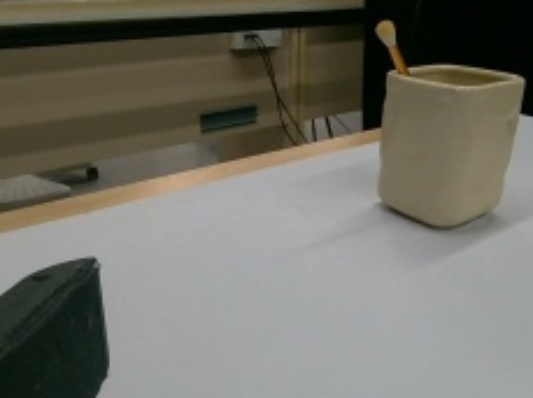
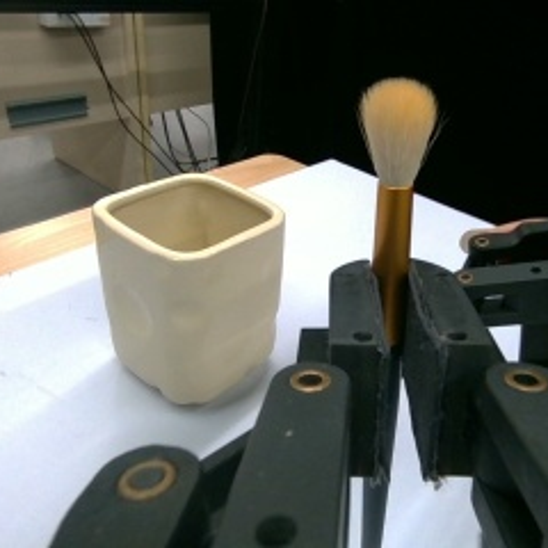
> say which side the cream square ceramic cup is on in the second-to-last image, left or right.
right
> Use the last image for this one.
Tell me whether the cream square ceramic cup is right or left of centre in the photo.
left
